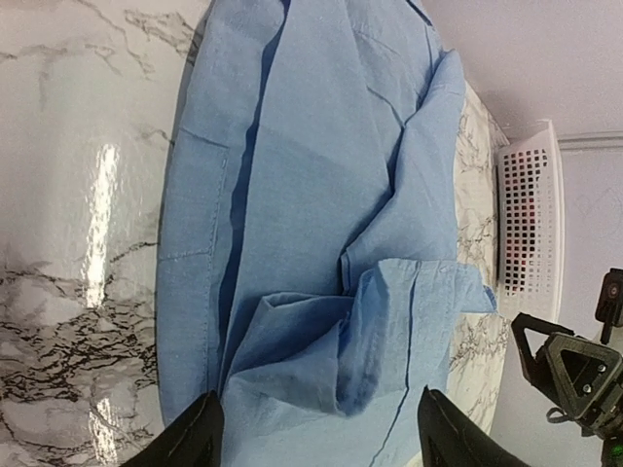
- gripper-frame offset to the blue cloth at [310, 174]?
- Left by 5 mm, up by 50 mm and forward by 96 mm
